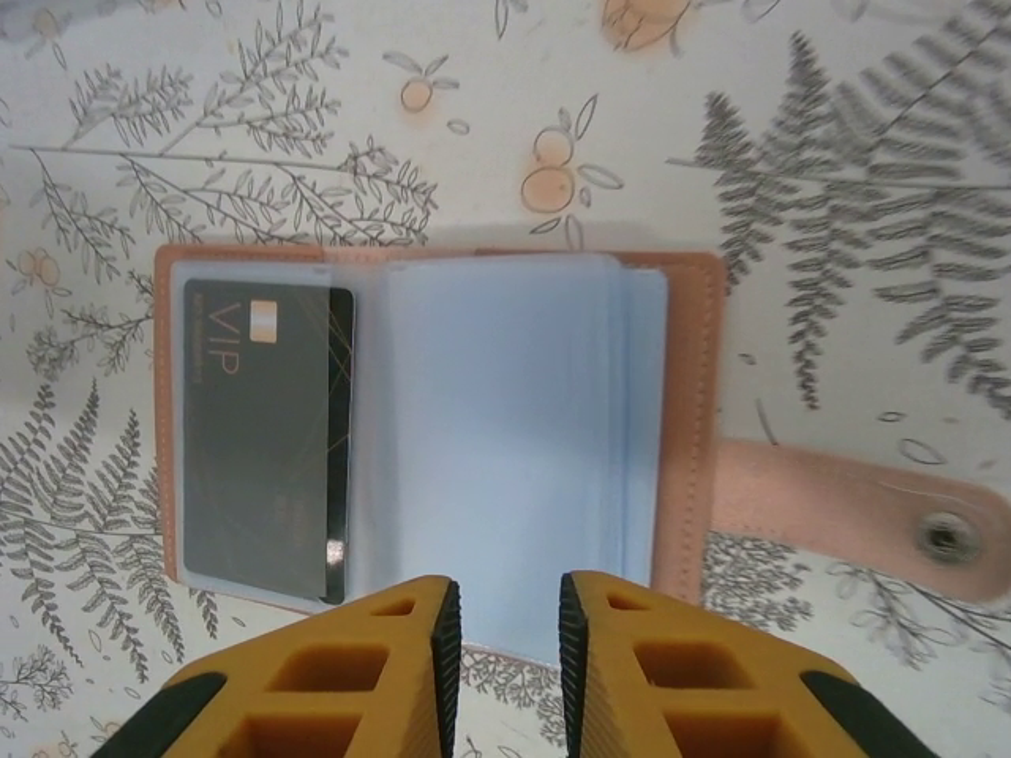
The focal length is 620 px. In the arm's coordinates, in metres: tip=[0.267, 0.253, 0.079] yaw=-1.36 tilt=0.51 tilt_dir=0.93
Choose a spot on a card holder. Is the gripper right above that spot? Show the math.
Card holder: at (443, 427)
Going straight down, the gripper lands at: (590, 508)
Gap right in the image ~ -0.036 m
Gap up in the image ~ 0.017 m
Image right, in the arm's axes = (cos(yaw), sin(yaw)) = (cos(-1.36), sin(-1.36)) = (0.209, -0.978)
Image up, in the arm's axes = (-sin(yaw), cos(yaw)) = (0.978, 0.209)
Move = gap right * image right + gap up * image up = -0.036 * (0.209, -0.978) + 0.017 * (0.978, 0.209) = (0.009, 0.039) m
Target = tip + move = (0.267, 0.253) + (0.009, 0.039) = (0.276, 0.292) m
Length of the move = sqrt(0.009**2 + 0.039**2) = 0.040 m
Lined up (within 0.02 m)? 0.040 >= 0.02, so no
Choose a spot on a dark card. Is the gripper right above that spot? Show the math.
Dark card: at (269, 444)
Going straight down, the gripper lands at: (590, 508)
Gap right in the image ~ -0.089 m
Gap up in the image ~ 0.010 m
Image right, in the arm's axes = (cos(yaw), sin(yaw)) = (cos(-1.36), sin(-1.36)) = (0.209, -0.978)
Image up, in the arm's axes = (-sin(yaw), cos(yaw)) = (0.978, 0.209)
Move = gap right * image right + gap up * image up = -0.089 * (0.209, -0.978) + 0.010 * (0.978, 0.209) = (-0.009, 0.089) m
Target = tip + move = (0.267, 0.253) + (-0.009, 0.089) = (0.258, 0.342) m
Length of the move = sqrt((-0.009)**2 + 0.089**2) = 0.089 m
Lined up (within 0.02 m)? 0.089 >= 0.02, so no
